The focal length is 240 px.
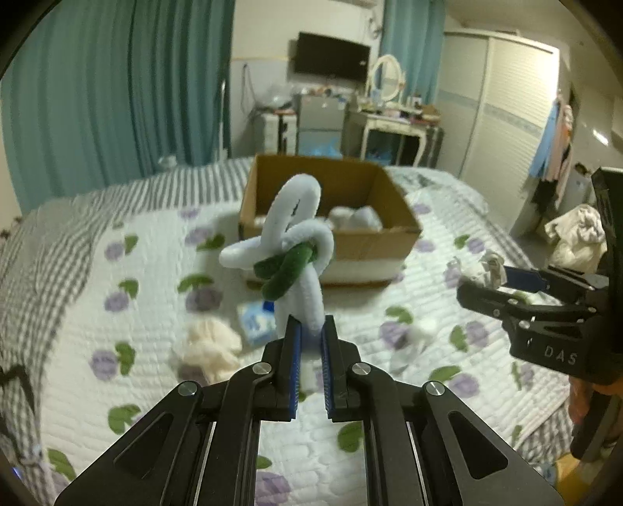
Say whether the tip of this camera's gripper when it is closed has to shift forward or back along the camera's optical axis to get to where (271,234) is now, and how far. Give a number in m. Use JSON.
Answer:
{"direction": "back", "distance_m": 0.028}

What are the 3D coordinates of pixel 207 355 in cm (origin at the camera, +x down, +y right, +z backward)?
(8.8, -9.6, -20.2)

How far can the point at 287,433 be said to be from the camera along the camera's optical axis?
180mm

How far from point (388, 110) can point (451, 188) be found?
190.5 cm

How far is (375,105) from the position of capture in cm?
186.7

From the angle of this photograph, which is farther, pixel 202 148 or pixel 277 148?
pixel 202 148

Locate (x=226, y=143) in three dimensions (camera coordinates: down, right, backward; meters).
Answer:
(-1.082, -0.754, -1.924)

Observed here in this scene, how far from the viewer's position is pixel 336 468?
0.15 meters

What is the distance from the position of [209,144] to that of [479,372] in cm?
236.8

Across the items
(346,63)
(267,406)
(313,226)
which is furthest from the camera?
(346,63)

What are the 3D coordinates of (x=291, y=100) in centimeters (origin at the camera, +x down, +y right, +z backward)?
(-127.4, -14.3, -158.9)

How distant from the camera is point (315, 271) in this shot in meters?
0.11

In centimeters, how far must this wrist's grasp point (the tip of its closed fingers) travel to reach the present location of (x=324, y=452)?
13.8

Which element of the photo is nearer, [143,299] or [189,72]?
[143,299]

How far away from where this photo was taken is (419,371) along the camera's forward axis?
0.24 m

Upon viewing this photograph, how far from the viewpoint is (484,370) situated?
22.5 centimetres

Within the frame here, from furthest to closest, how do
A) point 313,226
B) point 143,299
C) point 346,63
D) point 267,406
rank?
1. point 346,63
2. point 143,299
3. point 313,226
4. point 267,406

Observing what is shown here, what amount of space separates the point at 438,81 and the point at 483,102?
705 mm

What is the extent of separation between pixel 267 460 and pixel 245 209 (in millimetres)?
262

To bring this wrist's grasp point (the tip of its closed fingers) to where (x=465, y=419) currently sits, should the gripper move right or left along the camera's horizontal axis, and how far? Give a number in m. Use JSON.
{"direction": "right", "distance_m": 0.044}

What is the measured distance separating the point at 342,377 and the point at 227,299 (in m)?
0.25

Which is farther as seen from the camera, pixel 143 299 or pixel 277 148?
pixel 277 148

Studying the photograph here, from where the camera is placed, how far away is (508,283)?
15.1 cm

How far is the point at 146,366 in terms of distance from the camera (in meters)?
0.21

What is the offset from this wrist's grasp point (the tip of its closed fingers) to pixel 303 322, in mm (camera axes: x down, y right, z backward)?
(-7, -2, 24)

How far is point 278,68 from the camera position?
1592 mm

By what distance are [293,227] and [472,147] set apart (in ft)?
8.88
